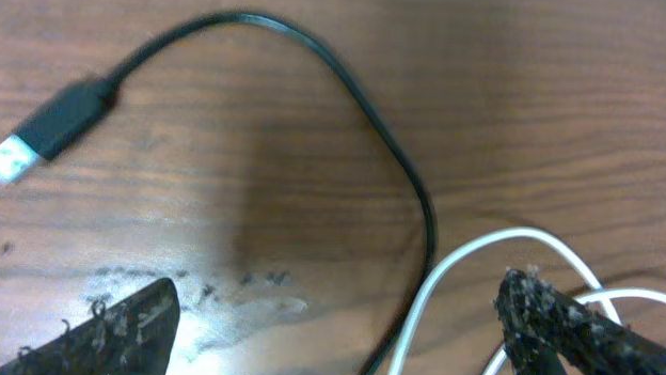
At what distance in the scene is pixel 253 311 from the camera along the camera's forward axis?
5.42 inches

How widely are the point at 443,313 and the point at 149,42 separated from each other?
0.163 m

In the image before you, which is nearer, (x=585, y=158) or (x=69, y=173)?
(x=69, y=173)

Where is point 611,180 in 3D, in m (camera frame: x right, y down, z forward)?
(0.133, -0.004, 0.164)

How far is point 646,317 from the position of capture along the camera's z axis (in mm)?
166

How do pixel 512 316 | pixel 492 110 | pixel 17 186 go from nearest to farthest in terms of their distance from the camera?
pixel 512 316, pixel 17 186, pixel 492 110

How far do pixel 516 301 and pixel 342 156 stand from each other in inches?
3.19

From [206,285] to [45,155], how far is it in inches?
2.97

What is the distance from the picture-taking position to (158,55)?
13.3 centimetres

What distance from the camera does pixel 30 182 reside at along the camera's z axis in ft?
0.412

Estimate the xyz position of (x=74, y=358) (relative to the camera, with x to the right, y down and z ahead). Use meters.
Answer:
(-0.046, 0.031, 0.061)

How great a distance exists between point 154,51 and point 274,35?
47mm

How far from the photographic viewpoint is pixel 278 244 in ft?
0.457

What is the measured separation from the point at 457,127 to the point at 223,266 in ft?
0.375

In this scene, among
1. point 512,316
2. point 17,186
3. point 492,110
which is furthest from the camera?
point 492,110

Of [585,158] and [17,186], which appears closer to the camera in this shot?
[17,186]

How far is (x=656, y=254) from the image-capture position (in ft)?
0.549

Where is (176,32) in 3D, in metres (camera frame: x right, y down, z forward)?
(-0.061, -0.060, 0.134)

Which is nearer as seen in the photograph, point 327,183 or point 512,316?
point 512,316

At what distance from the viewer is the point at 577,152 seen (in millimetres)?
161

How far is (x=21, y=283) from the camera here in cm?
12.5

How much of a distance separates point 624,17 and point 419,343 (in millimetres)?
182

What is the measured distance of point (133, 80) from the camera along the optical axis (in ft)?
0.431
